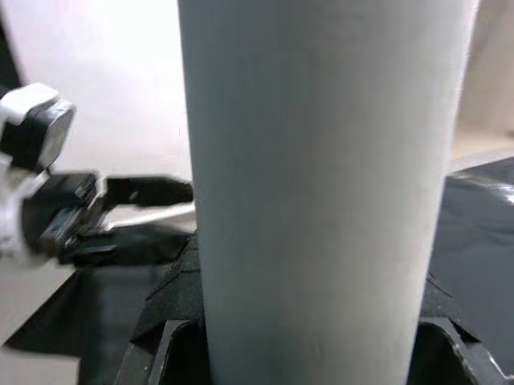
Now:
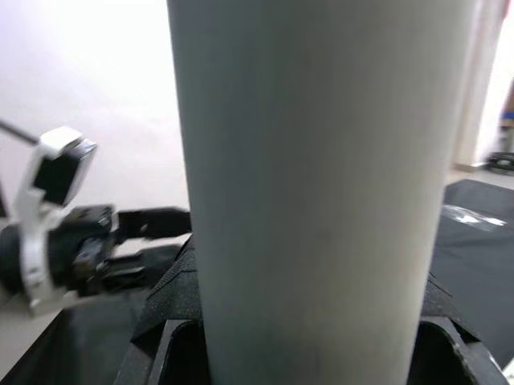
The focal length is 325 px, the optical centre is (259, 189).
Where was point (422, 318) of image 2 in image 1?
on the gripper
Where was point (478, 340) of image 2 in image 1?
on the gripper
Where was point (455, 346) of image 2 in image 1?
on the gripper
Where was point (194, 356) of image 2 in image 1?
on the gripper
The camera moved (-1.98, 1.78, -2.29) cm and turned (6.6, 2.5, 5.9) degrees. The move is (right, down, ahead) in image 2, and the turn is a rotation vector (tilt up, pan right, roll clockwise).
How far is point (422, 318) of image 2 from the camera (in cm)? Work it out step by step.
Same point in image 1: it moves with the camera, so can't triangulate
Depth ≈ 6.4 cm
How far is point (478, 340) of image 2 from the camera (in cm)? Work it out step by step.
Same point in image 1: it moves with the camera, so can't triangulate
Depth ≈ 6.1 cm
